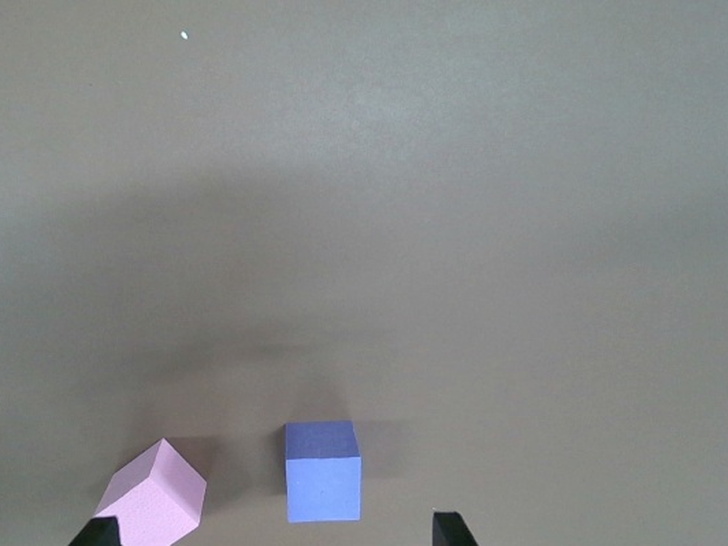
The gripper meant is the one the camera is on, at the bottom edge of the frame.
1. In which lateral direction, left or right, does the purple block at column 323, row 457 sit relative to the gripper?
right
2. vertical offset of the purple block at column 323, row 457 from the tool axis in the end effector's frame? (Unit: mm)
70 millimeters down
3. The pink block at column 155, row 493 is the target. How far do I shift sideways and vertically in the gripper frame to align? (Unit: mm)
110 millimeters left, then 96 millimeters down
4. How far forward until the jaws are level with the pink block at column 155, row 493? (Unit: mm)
241 millimeters
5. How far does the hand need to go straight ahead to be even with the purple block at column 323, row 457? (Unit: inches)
9.8 inches
